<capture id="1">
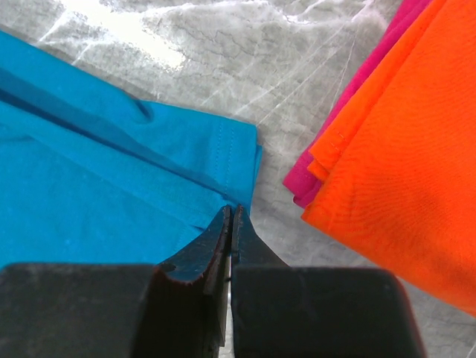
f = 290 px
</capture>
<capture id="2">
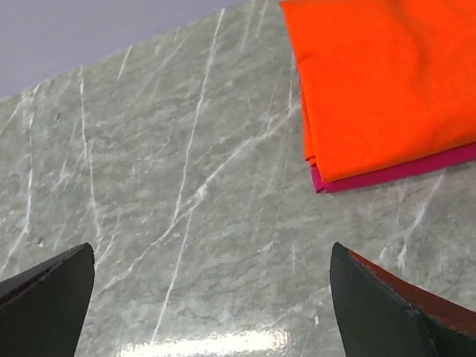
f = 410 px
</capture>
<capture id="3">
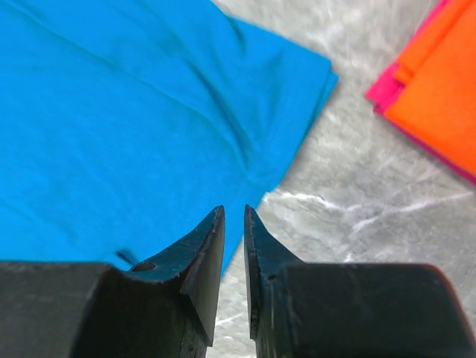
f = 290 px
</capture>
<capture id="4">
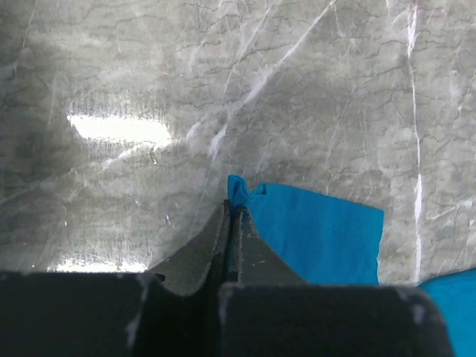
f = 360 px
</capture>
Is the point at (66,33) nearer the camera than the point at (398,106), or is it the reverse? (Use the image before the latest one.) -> point at (398,106)
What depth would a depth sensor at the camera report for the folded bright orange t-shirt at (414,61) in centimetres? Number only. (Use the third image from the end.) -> 37.0
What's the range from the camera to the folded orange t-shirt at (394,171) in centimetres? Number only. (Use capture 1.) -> 14.1
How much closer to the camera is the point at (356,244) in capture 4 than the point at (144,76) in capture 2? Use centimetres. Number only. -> 34.0
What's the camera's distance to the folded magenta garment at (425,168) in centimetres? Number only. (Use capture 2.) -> 36.8
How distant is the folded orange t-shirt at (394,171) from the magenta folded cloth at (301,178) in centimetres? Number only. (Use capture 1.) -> 5.0
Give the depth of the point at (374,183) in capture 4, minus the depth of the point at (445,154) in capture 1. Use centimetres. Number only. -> 10.0
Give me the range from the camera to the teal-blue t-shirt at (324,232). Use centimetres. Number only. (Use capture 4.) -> 23.2
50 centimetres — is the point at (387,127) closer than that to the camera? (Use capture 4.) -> Yes
